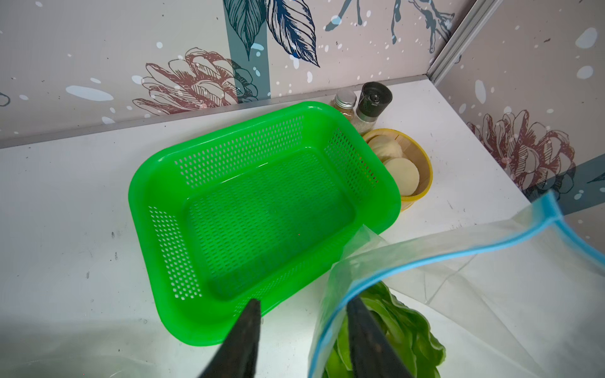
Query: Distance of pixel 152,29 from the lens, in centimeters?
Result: approximately 38.2 centimeters
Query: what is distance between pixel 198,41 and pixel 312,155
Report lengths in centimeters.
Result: approximately 31.4 centimeters
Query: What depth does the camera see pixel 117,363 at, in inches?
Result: approximately 11.2 inches
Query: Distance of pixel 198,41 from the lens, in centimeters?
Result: approximately 42.4 centimeters
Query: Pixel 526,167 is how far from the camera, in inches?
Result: approximately 22.7 inches
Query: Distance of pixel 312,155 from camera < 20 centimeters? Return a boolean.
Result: false
